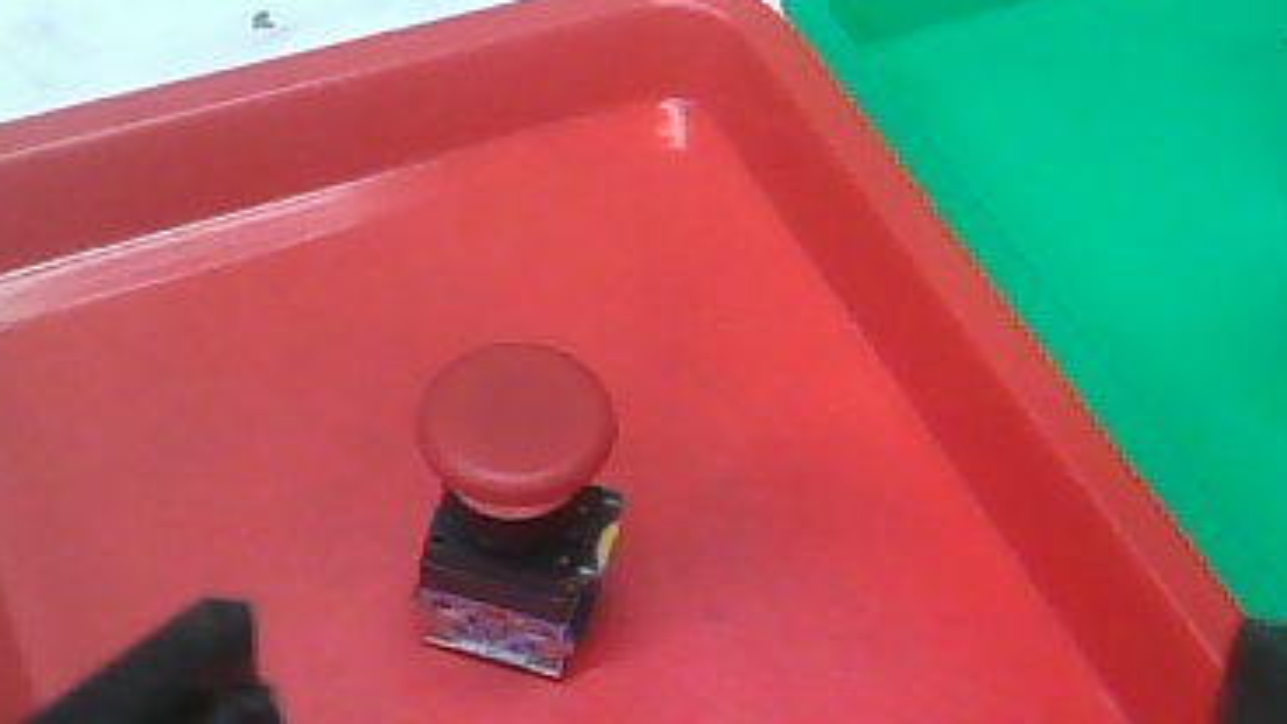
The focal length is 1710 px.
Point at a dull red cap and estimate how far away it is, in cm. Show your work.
Pixel: (512, 424)
Edges: (442, 481), (588, 372)
Span in the image = √((588 - 442)² + (481 - 372)²) = 182 px
Actual span ≈ 3.6 cm
Depth = focal length × actual span / span in the image = 1710 × 3.6 / 182 = 33.8 cm
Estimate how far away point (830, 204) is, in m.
0.459
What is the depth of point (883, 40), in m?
0.530
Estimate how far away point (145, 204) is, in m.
0.441
